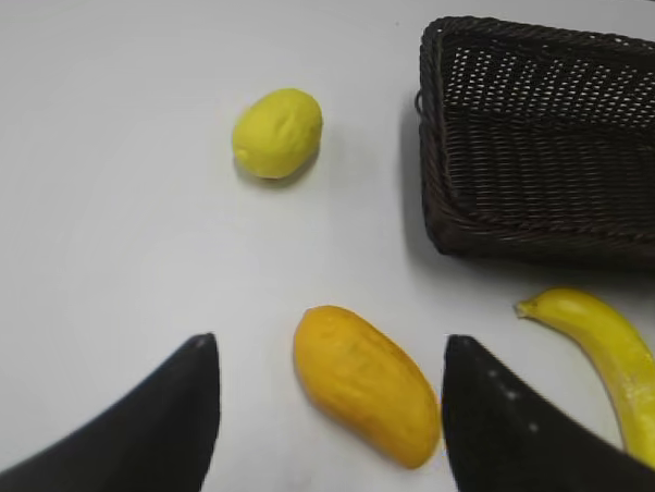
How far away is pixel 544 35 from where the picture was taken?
1.377 feet

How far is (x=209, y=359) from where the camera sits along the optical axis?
0.10 metres

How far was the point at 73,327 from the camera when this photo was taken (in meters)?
0.38

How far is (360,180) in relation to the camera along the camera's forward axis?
45.8 cm

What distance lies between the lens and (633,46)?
16.58 inches

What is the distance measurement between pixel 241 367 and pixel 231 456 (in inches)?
2.28

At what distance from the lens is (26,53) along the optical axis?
0.46 m

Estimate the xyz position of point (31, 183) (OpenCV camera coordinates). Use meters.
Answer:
(-0.230, -0.049, 0.414)

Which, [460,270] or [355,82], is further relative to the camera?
[355,82]

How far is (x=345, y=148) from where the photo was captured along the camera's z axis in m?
0.47

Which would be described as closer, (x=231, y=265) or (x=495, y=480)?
(x=495, y=480)

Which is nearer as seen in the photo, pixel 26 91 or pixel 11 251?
pixel 11 251

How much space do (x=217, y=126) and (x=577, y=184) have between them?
314mm

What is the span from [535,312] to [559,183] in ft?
0.39

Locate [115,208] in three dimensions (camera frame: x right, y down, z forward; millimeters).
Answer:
(-165, -29, 415)

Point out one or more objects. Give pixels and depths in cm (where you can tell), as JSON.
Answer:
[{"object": "basket", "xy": [450, 128]}, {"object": "yellow-orange oval fruit", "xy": [366, 385], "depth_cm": 34.2}]

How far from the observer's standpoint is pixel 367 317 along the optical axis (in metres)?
0.41

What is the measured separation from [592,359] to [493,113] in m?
0.22
